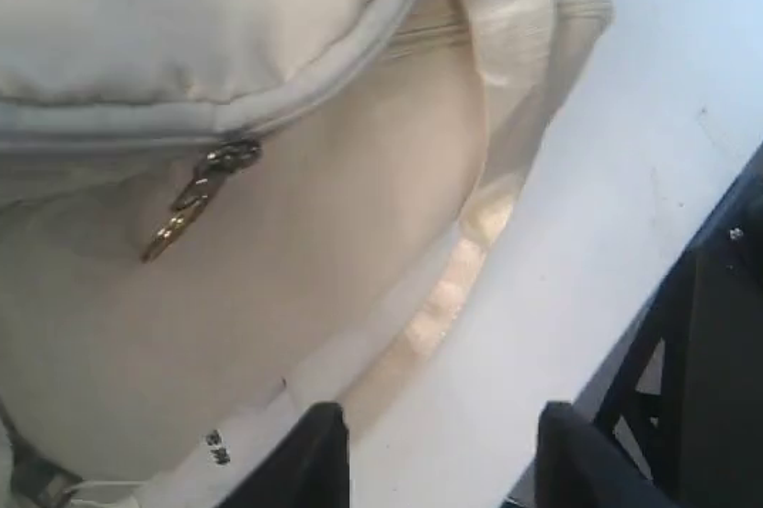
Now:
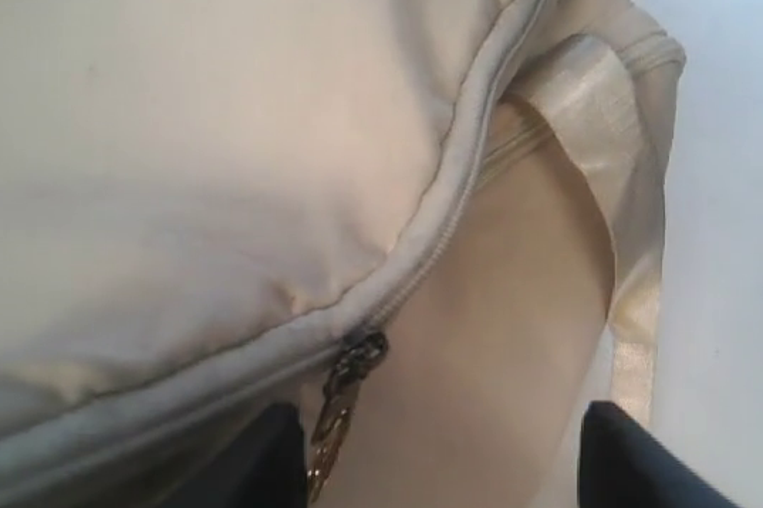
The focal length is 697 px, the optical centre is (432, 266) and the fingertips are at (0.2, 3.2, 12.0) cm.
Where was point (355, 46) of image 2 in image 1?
out of view
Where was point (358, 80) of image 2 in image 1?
out of view
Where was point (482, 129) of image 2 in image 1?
[404, 8]
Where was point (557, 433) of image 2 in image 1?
[386, 284]
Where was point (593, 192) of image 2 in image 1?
[485, 102]
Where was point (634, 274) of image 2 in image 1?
[495, 185]
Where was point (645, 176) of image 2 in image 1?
[535, 108]
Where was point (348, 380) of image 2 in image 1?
[217, 169]
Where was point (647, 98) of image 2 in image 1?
[564, 41]
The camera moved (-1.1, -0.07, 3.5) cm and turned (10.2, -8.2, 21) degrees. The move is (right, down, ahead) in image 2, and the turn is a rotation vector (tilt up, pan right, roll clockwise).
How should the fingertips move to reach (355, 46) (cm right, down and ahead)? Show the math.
Same point in image 1: out of view, so can't triangulate
Estimated depth ≈ 16.5 cm
Right of the camera = (x - centre x) * depth / focal length = (355 - 432) * 16.5 / 697 = -1.8 cm
Down from the camera = (y - centre y) * depth / focal length = (46 - 266) * 16.5 / 697 = -5.2 cm
Offset = (right, down, depth) - fingertips = (-1.8, -5.2, 16.5) - (0.2, 3.2, 12.0) = (-2.0, -8.4, 4.5) cm
Between the fingers? no
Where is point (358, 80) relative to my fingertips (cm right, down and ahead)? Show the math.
Same point in image 1: out of view, so can't triangulate
Estimated depth ≈ 16.3 cm
Right of the camera = (x - centre x) * depth / focal length = (358 - 432) * 16.3 / 697 = -1.7 cm
Down from the camera = (y - centre y) * depth / focal length = (80 - 266) * 16.3 / 697 = -4.3 cm
Offset = (right, down, depth) - fingertips = (-1.7, -4.3, 16.3) - (0.2, 3.2, 12.0) = (-1.9, -7.5, 4.3) cm
Between the fingers? no
